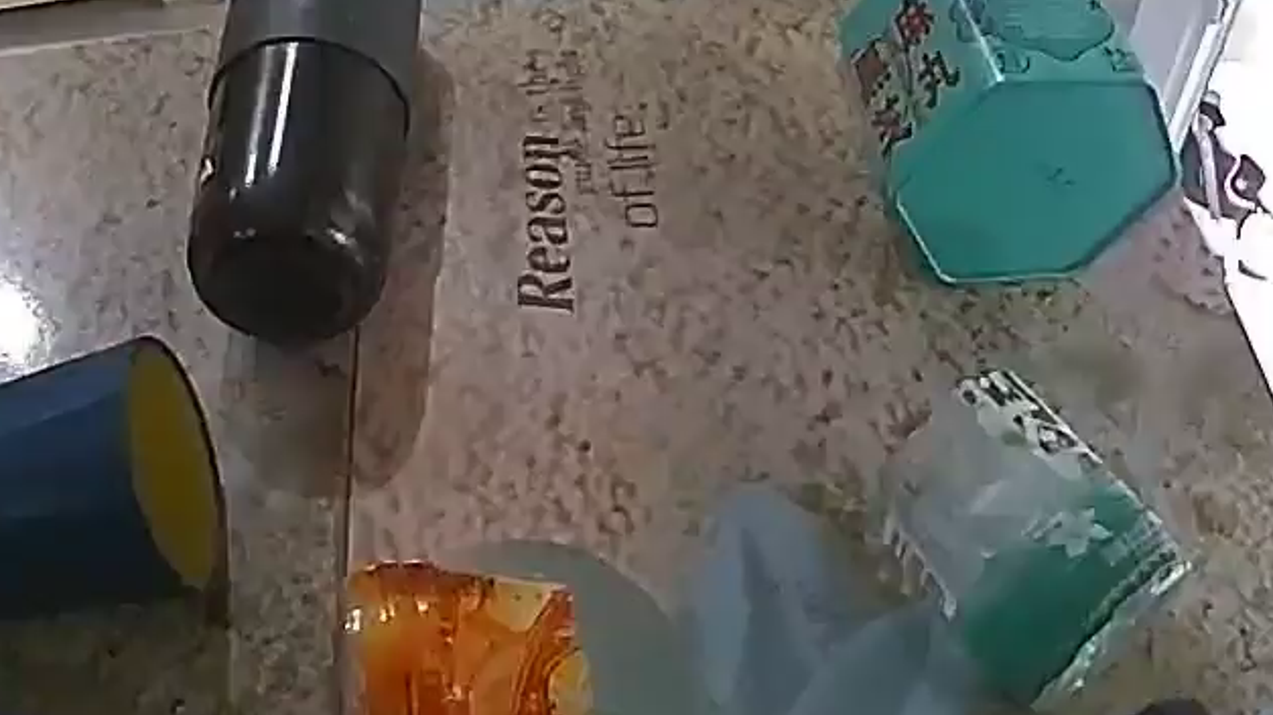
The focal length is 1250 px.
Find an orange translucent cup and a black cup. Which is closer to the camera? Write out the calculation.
Orange translucent cup: pixel (472, 687), depth ≈ 28.3 cm
Black cup: pixel (309, 139), depth ≈ 39.1 cm
Compare the depths: 28.3 < 39.1
Answer: orange translucent cup
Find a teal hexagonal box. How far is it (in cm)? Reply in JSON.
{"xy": [999, 139], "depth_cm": 37.4}
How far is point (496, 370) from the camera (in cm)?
41.0
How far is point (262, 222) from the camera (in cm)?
37.5
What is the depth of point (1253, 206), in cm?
126.9
